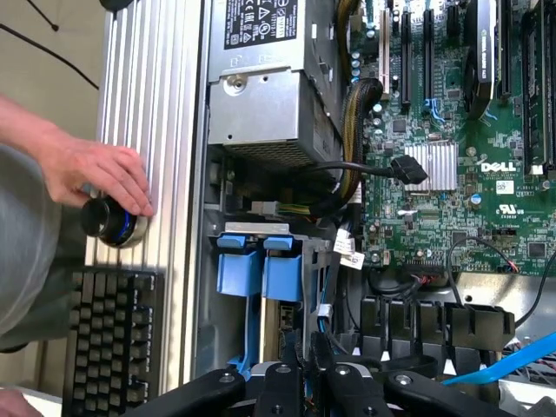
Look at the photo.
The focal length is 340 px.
Checking: how far is the keyboard located at (114, 340) from my camera right now? Give it in cm. Reply in plain English. Answer: The depth of the keyboard located at (114, 340) is 41 cm.
Measure how far the keyboard located at (114, 340) and the point at (45, 104) are from each other. Give it in cm. Reply in plain English. Answer: As the crow flies, the keyboard located at (114, 340) to the point at (45, 104) is 179 cm.
The point at (19, 18) is how far from the camera? Give it in cm. Reply in plain English. Answer: The distance from the camera to the point at (19, 18) is 189 cm.
Depth of the point at (234, 76) from the viewer? Give it in cm. Reply in plain English. Answer: The camera sees the point at (234, 76) at a depth of 23 cm.
nearer the camera? the point at (52, 108) or the point at (138, 237)
Reply in plain English. Answer: Of the two, the point at (52, 108) and the point at (138, 237), the one nearest the camera is the point at (138, 237).
Could you estimate how far the point at (426, 211) is from the camera? Give it in cm. Reply in plain English. Answer: Looking through the camera, the point at (426, 211) is about 32 cm away.
Identify whichever of the point at (45, 104) and the point at (331, 367) lies farther from the camera. Reply in plain English. Answer: Between the point at (45, 104) and the point at (331, 367), the object deeper in the scene is the point at (45, 104).
Estimate the distance that separates the point at (234, 76) and the point at (19, 18). Give it in cm. Reply in plain English. Answer: The 3D distance between the point at (234, 76) and the point at (19, 18) comes to 239 cm.
